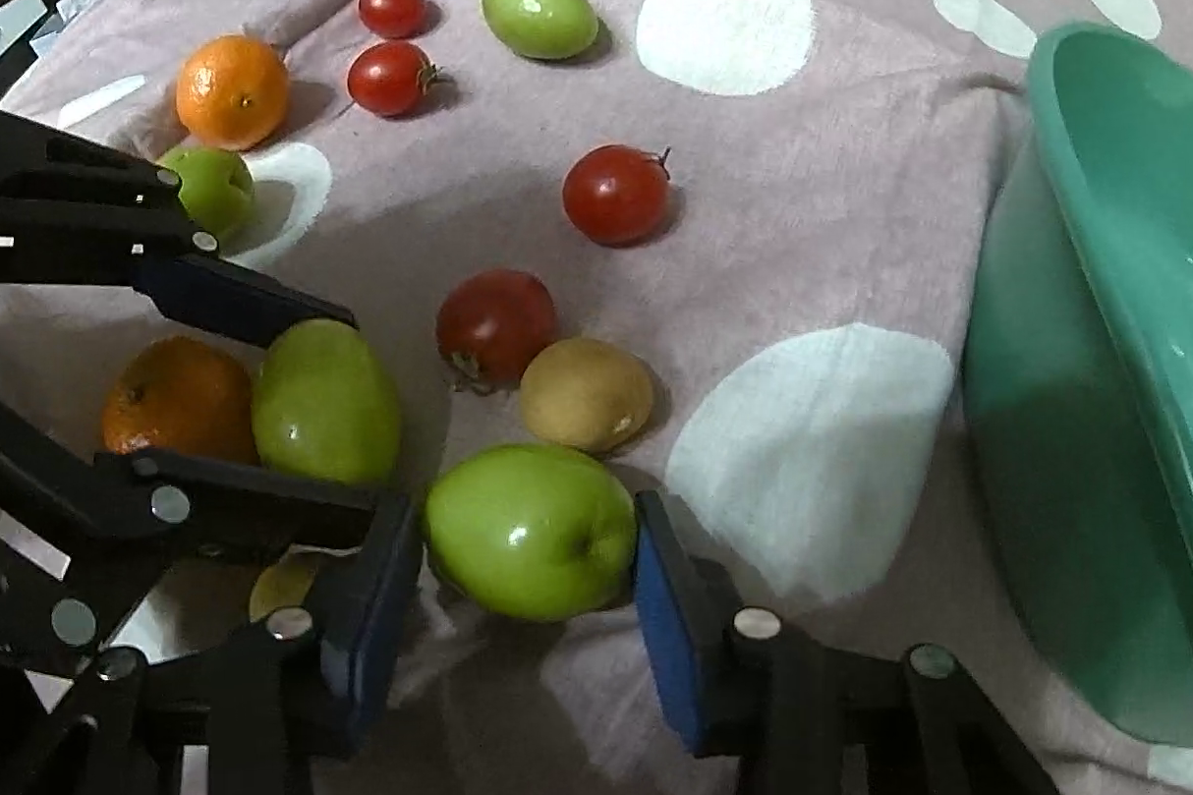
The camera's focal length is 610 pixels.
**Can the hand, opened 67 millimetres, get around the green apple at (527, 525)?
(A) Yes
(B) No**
A

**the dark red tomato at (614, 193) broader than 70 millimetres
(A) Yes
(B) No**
B

